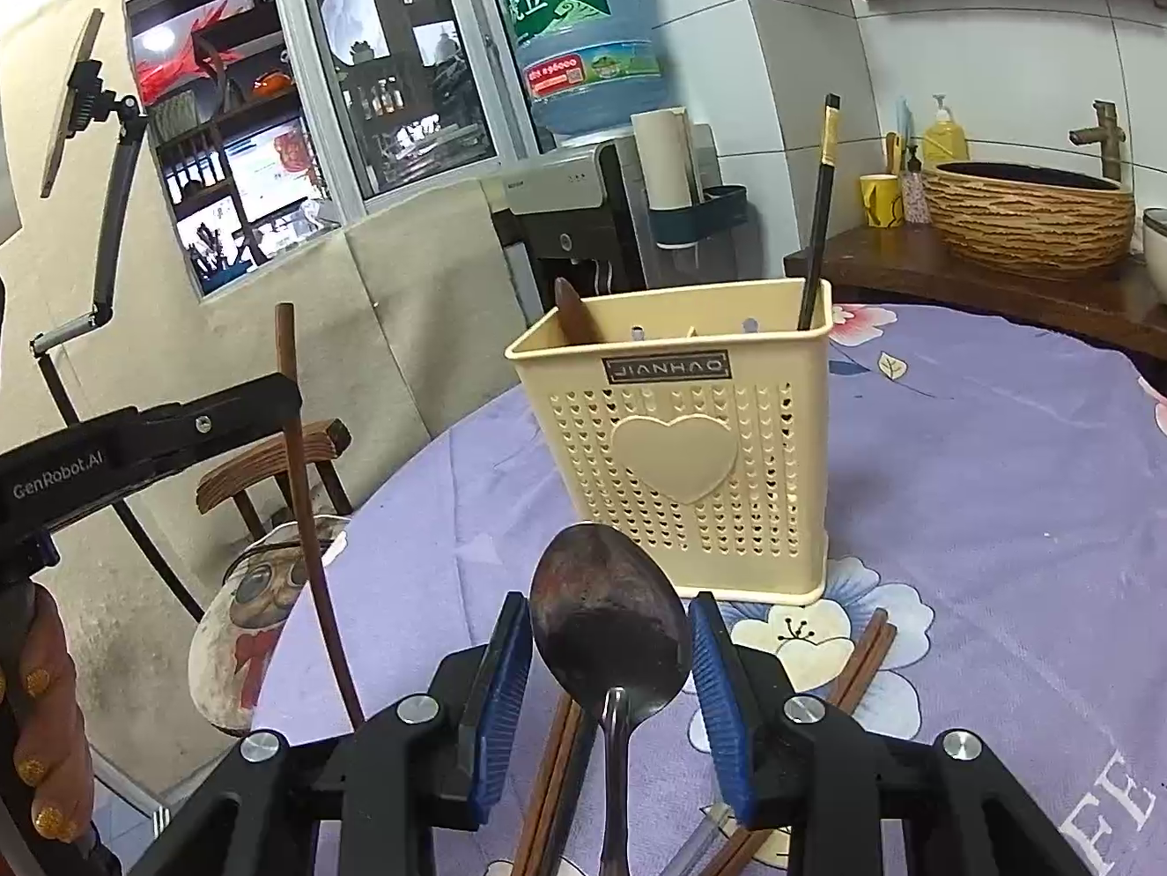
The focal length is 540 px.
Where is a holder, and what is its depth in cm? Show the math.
Pixel: (678, 463)
Edge pixels: (545, 437), (826, 442)
Apparent size = sqrt((826 - 545)^2 + (442 - 437)^2) = 281 px
Physical size: about 13.0 cm
Depth = focal length * physical size / apparent size = 540 * 13.0 / 281 = 25.0 cm
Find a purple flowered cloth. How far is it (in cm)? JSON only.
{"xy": [1048, 533], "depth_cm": 24.3}
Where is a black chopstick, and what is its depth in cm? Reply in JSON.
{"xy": [819, 207], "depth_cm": 21.9}
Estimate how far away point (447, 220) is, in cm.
97.9
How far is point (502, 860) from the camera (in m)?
0.189
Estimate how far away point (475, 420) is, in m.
0.554
